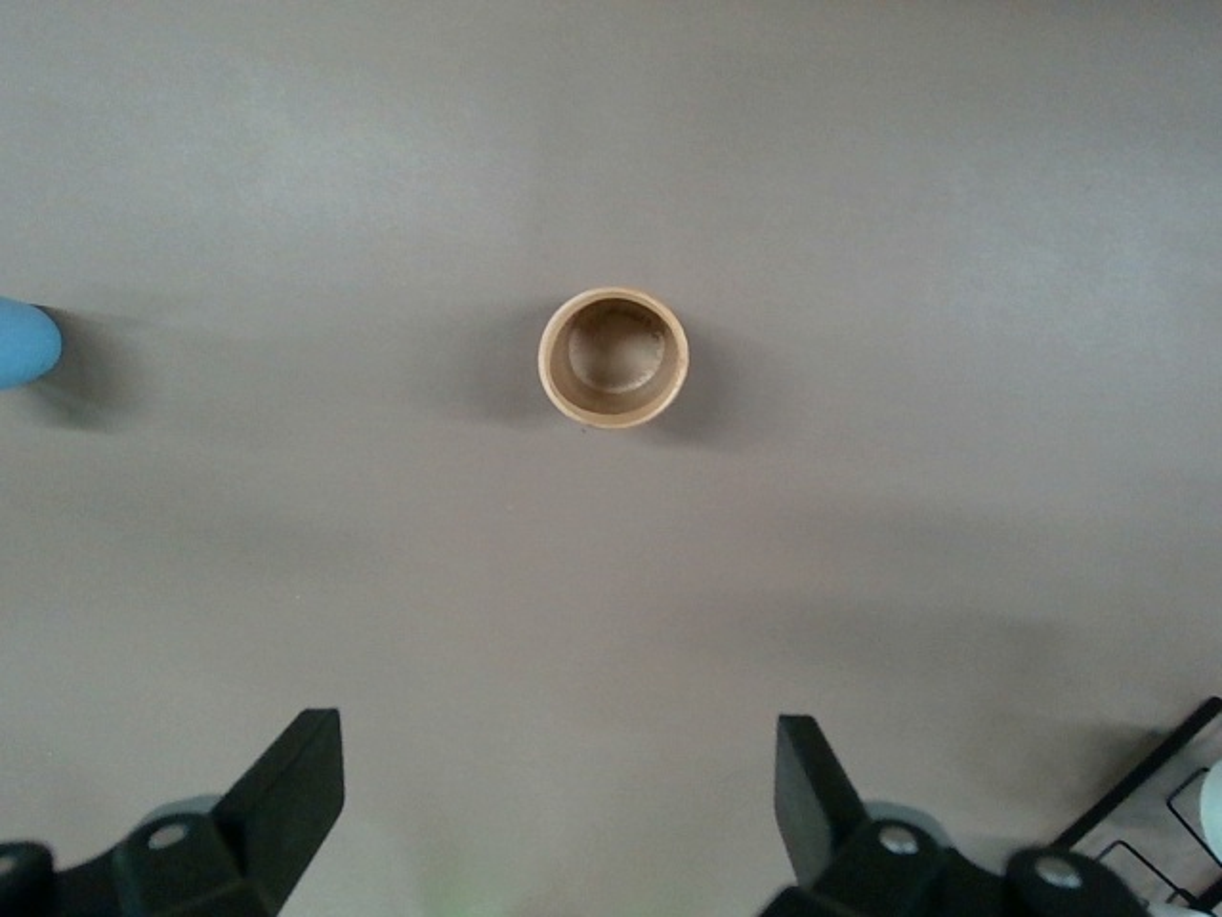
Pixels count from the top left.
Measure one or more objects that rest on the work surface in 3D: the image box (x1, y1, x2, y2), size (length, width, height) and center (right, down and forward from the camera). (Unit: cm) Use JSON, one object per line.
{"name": "wooden cup", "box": [538, 287, 689, 430], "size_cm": [8.3, 7.8, 11.8], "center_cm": [0.4, -6.9, 47.8]}

